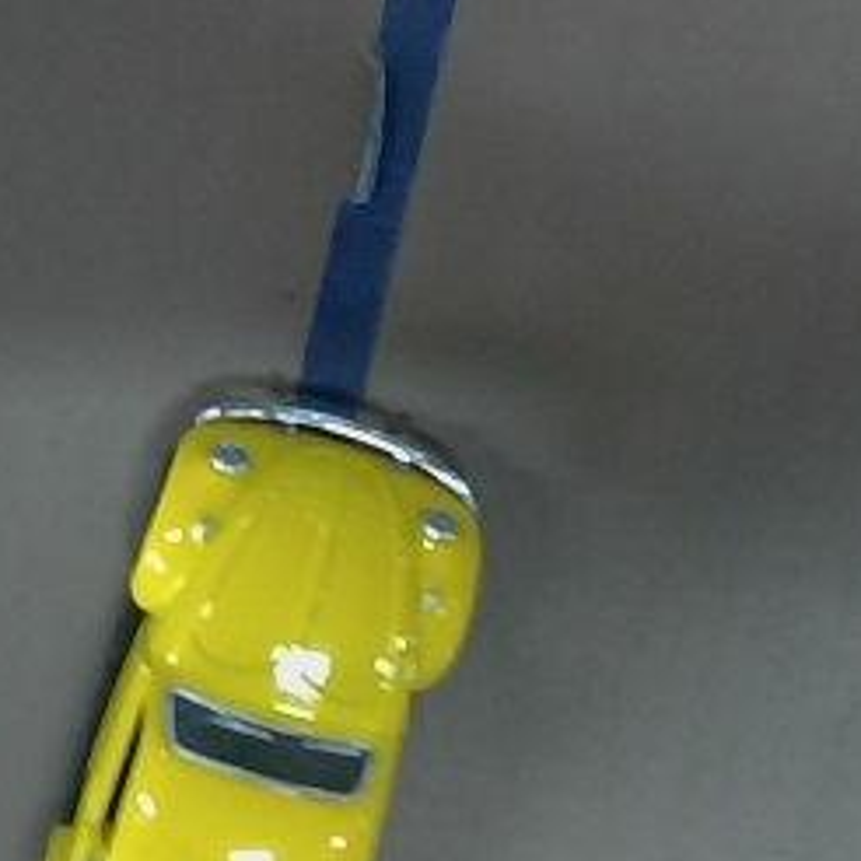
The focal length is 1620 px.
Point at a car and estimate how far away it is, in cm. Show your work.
Position in the image: (309, 565)
Opposite edges: (107, 711), (387, 811)
Apparent size = sqrt((387 - 107)**2 + (811 - 711)**2) = 297 px
True size ~ 4.2 cm
Distance = focal length * true size / apparent size = 1620 * 4.2 / 297 = 22.9 cm
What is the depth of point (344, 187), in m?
0.237
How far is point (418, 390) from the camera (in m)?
0.244
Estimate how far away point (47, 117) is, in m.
0.234
